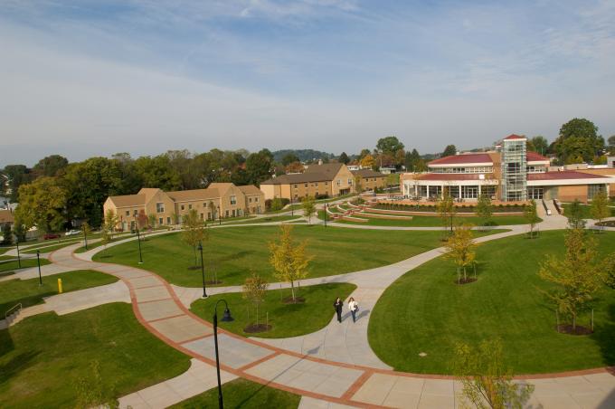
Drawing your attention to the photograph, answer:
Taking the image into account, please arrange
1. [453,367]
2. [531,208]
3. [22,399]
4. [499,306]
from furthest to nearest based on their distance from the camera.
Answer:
[531,208] → [499,306] → [22,399] → [453,367]

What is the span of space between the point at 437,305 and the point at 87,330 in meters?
21.6

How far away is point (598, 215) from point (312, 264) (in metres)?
30.0

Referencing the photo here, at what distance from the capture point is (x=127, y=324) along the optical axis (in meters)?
25.0

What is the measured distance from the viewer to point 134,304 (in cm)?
2880

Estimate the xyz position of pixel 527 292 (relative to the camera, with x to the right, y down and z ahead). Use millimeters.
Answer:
(13627, 5456, 24609)

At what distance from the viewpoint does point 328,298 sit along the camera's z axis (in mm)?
27312

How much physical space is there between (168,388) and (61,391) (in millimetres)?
4853

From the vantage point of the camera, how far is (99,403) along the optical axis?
11.3m

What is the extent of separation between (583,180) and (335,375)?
203ft

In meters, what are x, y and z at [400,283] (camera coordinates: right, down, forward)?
(6.83, 5.83, 29.31)

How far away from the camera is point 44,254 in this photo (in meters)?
53.4

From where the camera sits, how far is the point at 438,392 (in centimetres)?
1512

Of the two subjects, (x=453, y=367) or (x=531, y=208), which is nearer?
(x=453, y=367)

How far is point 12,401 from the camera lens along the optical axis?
1697 centimetres

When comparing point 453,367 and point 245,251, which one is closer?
point 453,367

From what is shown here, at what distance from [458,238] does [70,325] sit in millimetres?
26574

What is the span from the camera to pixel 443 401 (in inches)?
570

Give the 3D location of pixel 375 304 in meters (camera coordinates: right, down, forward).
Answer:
(4.38, 6.40, 25.48)

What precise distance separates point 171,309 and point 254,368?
448 inches

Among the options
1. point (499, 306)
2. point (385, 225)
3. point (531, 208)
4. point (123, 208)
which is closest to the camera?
point (499, 306)

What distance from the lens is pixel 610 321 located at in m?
19.6

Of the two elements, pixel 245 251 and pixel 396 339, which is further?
pixel 245 251
